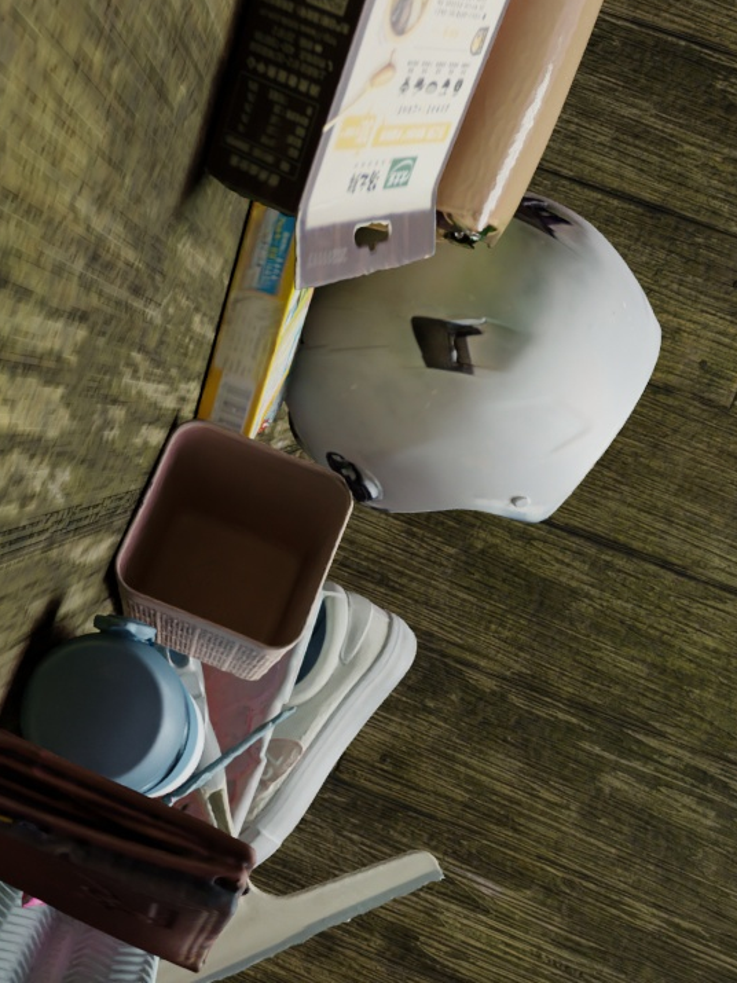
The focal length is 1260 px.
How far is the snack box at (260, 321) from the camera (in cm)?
62.9
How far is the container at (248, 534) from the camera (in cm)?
61.5
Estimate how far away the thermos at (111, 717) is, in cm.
54.7
